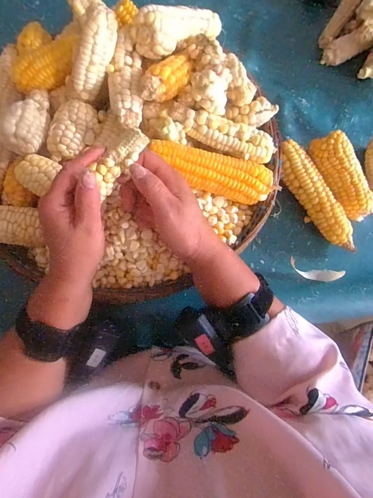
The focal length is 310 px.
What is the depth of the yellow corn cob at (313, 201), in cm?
41.9
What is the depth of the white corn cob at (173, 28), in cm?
36.7
